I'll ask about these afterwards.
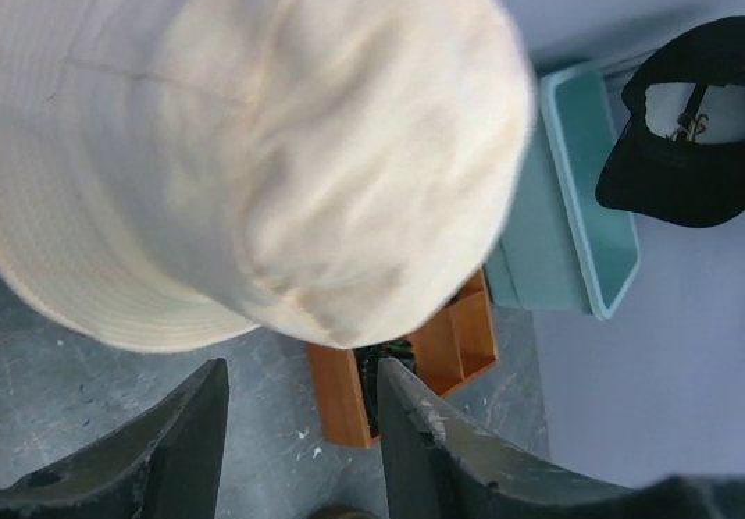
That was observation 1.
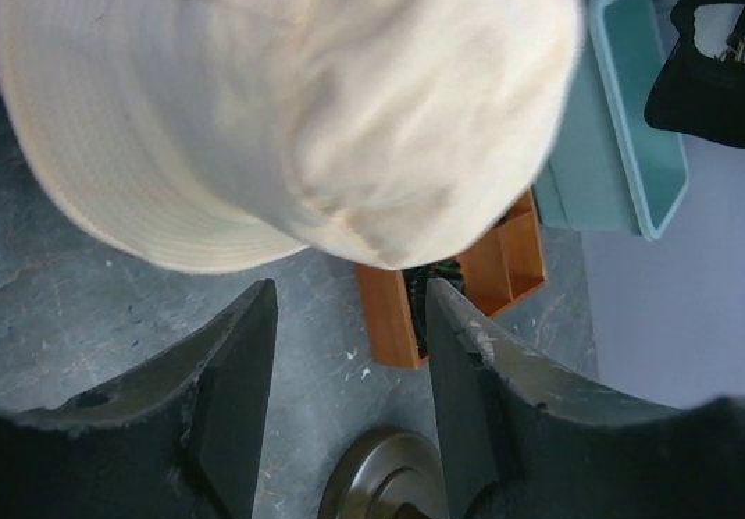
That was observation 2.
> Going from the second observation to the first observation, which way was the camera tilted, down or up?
Up
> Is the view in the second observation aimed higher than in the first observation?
No
